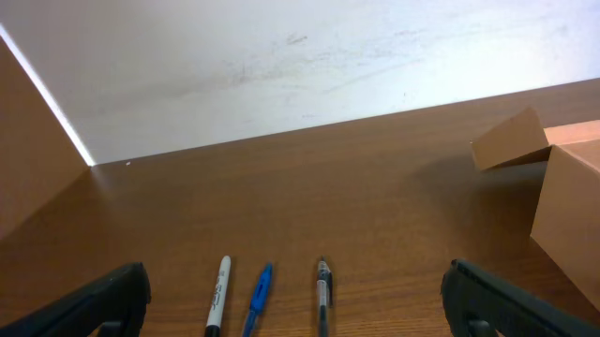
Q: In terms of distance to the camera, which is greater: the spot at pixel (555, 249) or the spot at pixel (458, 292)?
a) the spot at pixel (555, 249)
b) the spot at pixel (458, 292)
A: a) the spot at pixel (555, 249)
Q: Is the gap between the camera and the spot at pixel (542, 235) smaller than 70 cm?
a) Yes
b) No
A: a) Yes
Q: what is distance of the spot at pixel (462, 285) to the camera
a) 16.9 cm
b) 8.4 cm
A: b) 8.4 cm
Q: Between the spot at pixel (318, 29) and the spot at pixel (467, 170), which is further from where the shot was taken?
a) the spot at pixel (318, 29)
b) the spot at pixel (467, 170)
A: a) the spot at pixel (318, 29)
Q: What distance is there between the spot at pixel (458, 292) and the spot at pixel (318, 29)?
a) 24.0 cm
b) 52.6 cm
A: b) 52.6 cm
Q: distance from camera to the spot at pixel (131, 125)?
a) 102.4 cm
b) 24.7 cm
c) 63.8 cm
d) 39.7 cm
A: c) 63.8 cm
